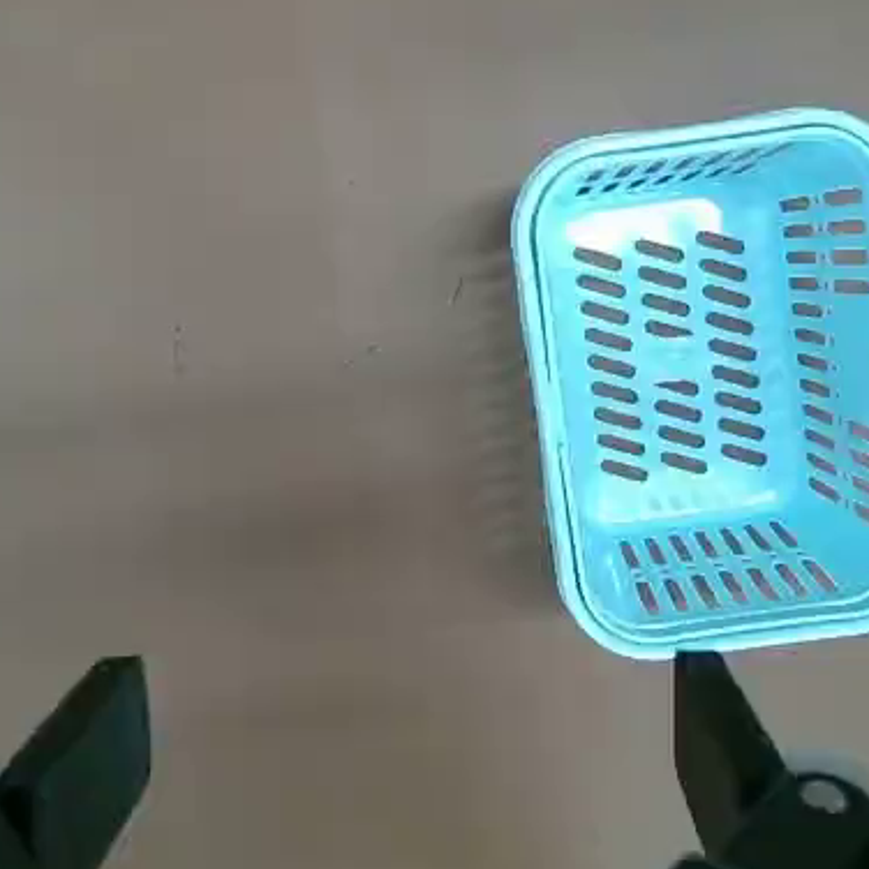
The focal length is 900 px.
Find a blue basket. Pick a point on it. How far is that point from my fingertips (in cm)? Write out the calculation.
Where the fingertips would meet: pixel (418, 659), depth ≈ 15.6 cm
Blue basket: pixel (719, 273), depth ≈ 58.8 cm
Ahead = object depth - fingertip depth = 58.8 - 15.6 = 43.2 cm
Right of the fingertips ≈ 17.4 cm
Down from the fingertips ≈ -10.2 cm
Straight-line distance = √(ahead² + right² + down²) = √(43.2² + 17.4² + (-10.2)²) = 47.7 cm
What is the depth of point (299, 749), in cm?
62.8
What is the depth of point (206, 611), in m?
0.620
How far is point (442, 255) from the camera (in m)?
0.596
